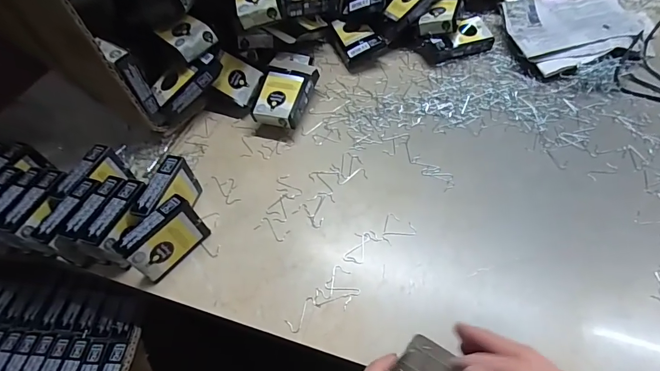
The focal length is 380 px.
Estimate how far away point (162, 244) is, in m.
0.359
